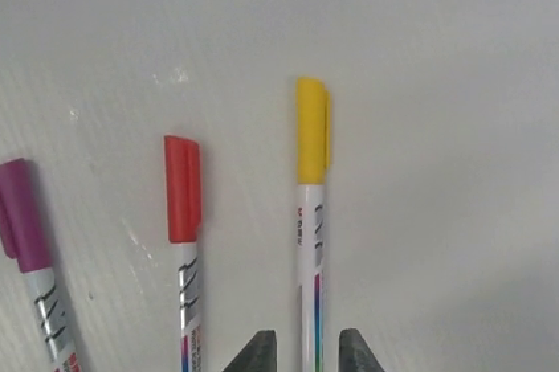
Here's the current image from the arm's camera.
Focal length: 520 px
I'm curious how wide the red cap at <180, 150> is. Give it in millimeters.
12 mm
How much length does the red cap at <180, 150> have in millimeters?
39 mm
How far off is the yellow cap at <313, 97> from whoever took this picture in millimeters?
202 mm
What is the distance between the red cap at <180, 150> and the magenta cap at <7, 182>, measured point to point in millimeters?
62 mm
